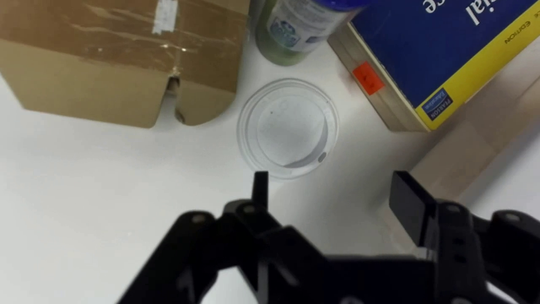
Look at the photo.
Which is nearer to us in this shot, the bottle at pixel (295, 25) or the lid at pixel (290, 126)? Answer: the bottle
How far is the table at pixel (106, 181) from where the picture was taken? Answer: 0.257m
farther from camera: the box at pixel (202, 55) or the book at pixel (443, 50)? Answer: the book
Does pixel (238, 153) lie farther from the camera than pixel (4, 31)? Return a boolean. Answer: true
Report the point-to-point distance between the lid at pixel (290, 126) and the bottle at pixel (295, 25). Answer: 0.104m
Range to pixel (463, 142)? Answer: 0.310m
